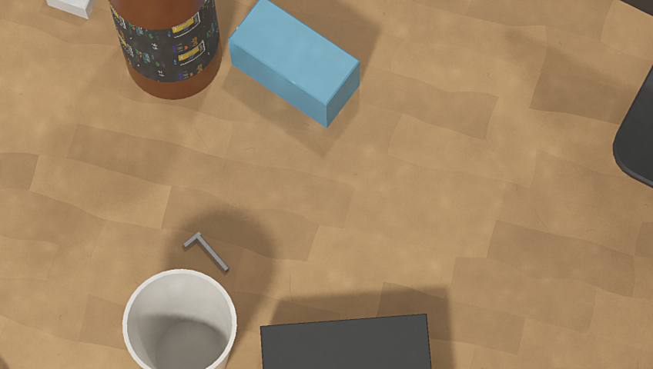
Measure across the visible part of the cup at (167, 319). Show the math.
Physical size ≈ 7.9 cm
Edges: (123, 319), (236, 319)
Size in pixels = 236 − 123 = 113 px
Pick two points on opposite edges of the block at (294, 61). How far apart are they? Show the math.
Physical size ≈ 10.3 cm
Edges: (239, 24), (349, 98)
Size in pixels = √((349 − 239)² + (98 − 24)²) = 133 px
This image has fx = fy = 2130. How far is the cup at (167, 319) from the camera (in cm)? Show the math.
Depth = focal length × physical size ÷ size in pixels = 2130 × 7.9 ÷ 113 = 148.9 cm
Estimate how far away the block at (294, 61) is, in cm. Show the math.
Depth = focal length × physical size ÷ size in pixels = 2130 × 10.3 ÷ 133 = 165.0 cm
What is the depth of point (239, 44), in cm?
161.0
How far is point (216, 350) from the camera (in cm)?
159.4
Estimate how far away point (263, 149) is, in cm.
164.5
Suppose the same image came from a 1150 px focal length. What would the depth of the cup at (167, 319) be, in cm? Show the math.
Depth = focal length × physical size ÷ size in pixels = 1150 × 7.9 ÷ 113 = 80.4 cm
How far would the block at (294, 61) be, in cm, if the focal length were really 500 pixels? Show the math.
Depth = focal length × physical size ÷ size in pixels = 500 × 10.3 ÷ 133 = 38.7 cm
